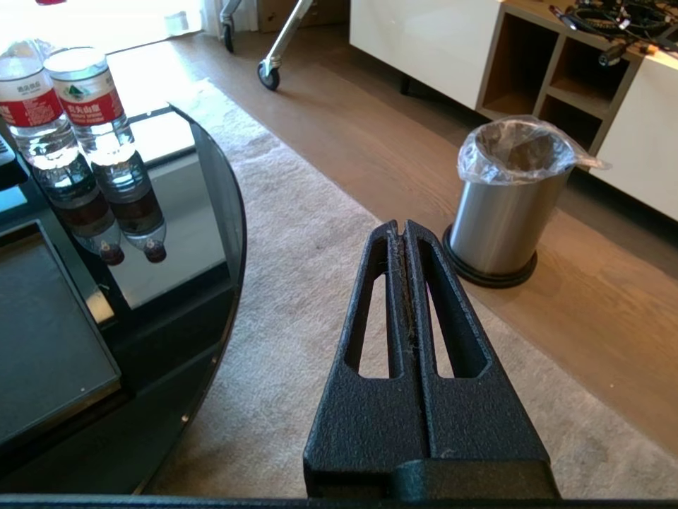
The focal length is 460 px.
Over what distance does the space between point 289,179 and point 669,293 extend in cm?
100.7

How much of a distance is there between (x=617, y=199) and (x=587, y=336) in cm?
51.8

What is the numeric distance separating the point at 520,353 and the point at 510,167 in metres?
0.400

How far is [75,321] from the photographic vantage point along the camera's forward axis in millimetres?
440

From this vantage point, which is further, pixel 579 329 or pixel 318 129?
pixel 318 129

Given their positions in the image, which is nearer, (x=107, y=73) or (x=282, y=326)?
(x=107, y=73)

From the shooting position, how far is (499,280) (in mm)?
1043

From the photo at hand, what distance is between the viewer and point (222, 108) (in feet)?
5.216

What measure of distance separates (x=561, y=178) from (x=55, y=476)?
0.867 meters

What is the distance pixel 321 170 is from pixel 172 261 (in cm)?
91.7

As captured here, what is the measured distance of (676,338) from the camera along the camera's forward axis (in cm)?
95.4

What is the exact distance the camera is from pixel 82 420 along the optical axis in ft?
1.246

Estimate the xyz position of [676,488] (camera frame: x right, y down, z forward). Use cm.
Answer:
(57.4, 39.8, 74.3)

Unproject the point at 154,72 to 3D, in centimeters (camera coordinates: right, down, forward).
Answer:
(-69.5, -68.6, 177.9)

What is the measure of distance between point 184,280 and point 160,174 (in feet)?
0.630

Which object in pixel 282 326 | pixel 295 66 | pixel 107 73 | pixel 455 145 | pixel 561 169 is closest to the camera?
pixel 107 73

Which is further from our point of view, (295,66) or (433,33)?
(295,66)

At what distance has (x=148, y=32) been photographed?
1.991 meters

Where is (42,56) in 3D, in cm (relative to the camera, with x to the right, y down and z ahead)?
(-33.9, -22.6, 54.4)

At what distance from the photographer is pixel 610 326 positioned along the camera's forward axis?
0.976 meters

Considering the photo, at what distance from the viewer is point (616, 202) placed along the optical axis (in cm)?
125.5

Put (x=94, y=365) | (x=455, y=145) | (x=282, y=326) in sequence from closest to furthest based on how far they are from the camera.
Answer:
1. (x=94, y=365)
2. (x=282, y=326)
3. (x=455, y=145)

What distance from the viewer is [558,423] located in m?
0.827
